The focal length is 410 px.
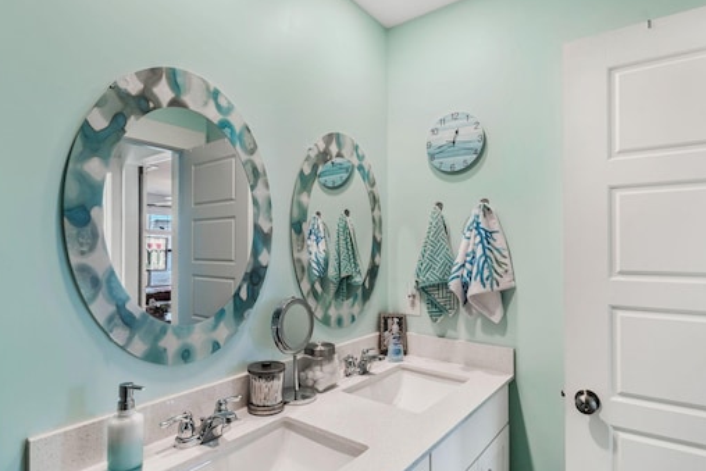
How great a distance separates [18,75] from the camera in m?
0.86

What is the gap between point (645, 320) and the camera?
52.6 inches

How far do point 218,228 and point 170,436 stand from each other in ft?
1.98

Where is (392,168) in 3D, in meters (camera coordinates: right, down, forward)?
(0.20, -0.34, 2.09)

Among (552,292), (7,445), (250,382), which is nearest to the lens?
(7,445)

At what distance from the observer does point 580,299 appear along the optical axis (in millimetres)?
1443

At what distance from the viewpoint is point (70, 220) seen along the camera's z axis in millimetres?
917

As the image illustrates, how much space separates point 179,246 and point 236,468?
2.10 ft

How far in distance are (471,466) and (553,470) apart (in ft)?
1.62

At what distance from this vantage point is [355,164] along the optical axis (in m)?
1.85

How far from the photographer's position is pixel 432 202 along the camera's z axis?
1944mm

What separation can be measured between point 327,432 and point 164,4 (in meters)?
1.29

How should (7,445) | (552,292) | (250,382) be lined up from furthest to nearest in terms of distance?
(552,292) → (250,382) → (7,445)

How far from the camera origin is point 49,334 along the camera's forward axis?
0.89 m

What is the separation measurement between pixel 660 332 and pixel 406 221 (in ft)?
3.51

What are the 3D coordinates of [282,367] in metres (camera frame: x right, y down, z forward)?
(-0.23, 0.43, 1.31)

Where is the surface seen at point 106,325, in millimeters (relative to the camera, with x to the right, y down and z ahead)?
(-606, 222, 968)

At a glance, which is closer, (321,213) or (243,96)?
(243,96)

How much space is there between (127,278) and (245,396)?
1.77 feet

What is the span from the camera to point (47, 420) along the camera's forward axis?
88cm

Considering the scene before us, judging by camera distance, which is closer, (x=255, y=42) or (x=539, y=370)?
(x=255, y=42)

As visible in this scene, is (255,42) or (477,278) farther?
(477,278)

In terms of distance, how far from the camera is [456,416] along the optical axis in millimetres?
1273
